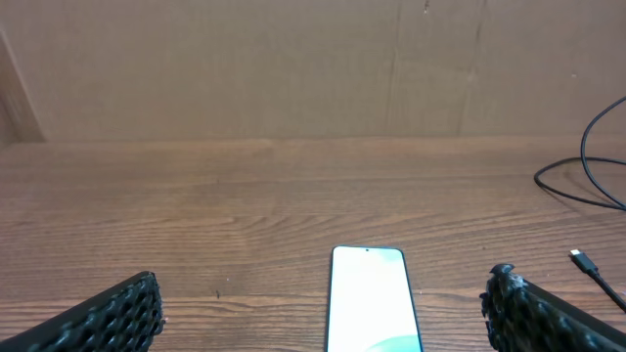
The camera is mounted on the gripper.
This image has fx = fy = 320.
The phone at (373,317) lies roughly 20.0 cm from the fingertips.
